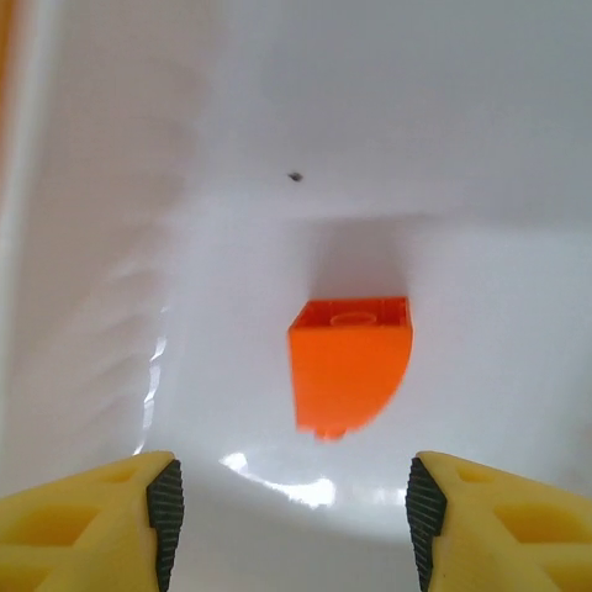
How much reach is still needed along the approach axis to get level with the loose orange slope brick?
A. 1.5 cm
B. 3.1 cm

B. 3.1 cm

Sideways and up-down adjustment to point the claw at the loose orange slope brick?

right 1.4 cm, up 0.4 cm

